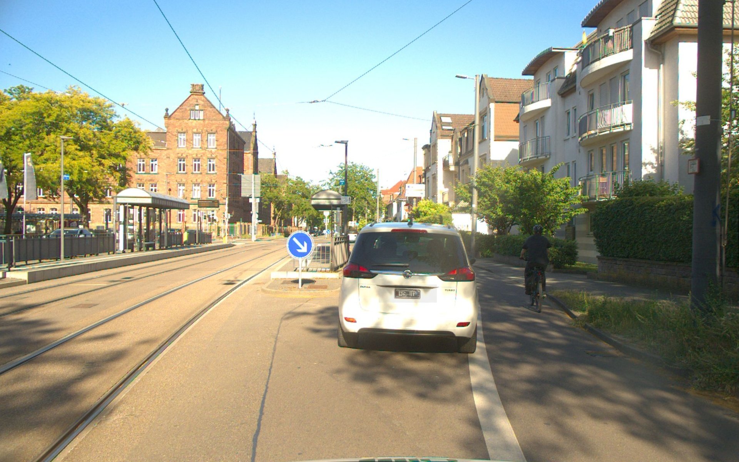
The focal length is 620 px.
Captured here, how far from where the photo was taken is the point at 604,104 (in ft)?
93.6

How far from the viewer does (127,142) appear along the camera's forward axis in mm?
56942

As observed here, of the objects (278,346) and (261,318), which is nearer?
(278,346)

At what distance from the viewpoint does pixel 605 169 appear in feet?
92.6

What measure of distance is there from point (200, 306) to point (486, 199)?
24.4 meters

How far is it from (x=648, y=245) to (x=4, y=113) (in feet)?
180

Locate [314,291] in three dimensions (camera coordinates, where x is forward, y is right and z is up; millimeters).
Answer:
(14438, -1421, -1417)

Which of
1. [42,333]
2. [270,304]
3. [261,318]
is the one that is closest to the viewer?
[42,333]

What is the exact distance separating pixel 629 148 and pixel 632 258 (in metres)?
10.3

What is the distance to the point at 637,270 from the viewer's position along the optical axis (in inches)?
666

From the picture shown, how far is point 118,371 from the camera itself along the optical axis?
22.0 ft

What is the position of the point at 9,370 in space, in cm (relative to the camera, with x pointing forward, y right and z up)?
(681, -401, -150)

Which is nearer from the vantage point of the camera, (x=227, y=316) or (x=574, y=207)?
(x=227, y=316)

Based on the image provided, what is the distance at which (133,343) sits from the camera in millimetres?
8478

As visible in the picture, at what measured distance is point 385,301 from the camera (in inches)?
297

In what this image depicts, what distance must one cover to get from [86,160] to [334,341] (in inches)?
1943

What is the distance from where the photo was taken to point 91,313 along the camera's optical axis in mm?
11348

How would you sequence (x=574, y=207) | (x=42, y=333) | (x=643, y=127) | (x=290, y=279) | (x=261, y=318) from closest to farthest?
(x=42, y=333), (x=261, y=318), (x=290, y=279), (x=643, y=127), (x=574, y=207)

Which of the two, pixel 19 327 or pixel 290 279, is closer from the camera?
pixel 19 327

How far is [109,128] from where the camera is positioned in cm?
5706

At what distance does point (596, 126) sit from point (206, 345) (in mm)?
23252

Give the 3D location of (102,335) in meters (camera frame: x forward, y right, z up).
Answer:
(9.10, -3.99, -1.51)

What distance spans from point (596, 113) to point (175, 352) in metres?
24.0
